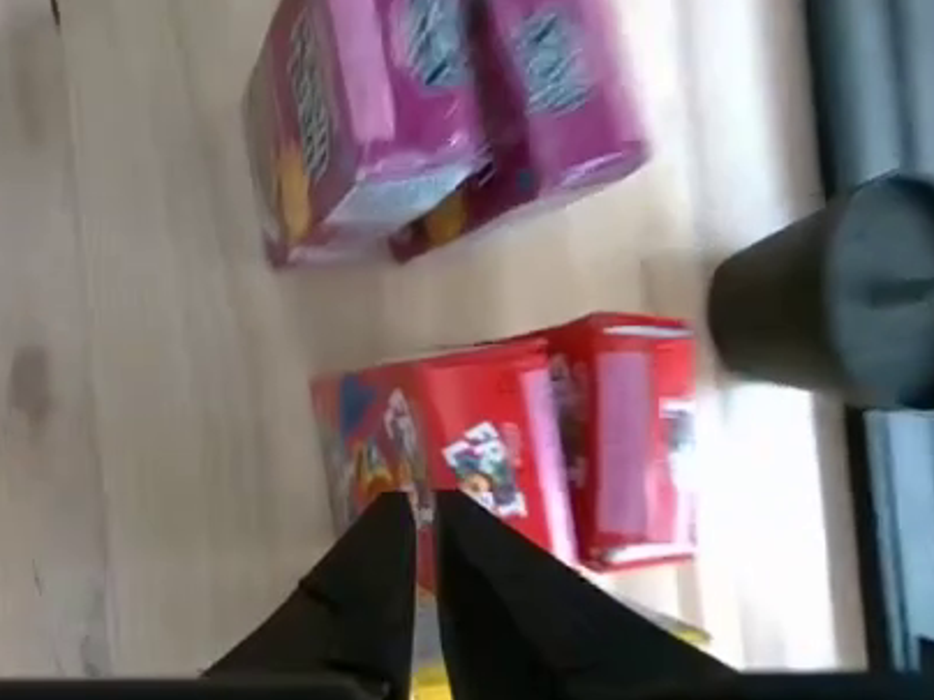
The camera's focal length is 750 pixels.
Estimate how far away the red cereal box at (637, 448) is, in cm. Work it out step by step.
Physical size ≈ 7.3 cm
Opposite edges: (611, 316), (659, 560)
Size in pixels = √((659 - 611)² + (560 - 316)²) = 249 px
Distance = focal length × physical size / size in pixels = 750 × 7.3 / 249 = 22.0 cm
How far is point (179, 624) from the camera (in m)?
0.300
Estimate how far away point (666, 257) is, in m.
0.428
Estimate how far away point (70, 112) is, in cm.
33.1
